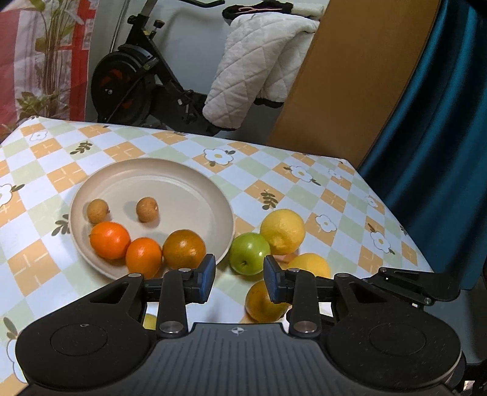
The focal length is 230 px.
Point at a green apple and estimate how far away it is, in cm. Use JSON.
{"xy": [249, 249], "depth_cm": 23.3}
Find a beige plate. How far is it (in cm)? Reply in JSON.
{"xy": [190, 201], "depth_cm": 30.2}
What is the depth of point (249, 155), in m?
0.46
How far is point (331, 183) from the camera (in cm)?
48.9
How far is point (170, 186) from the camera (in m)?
0.31
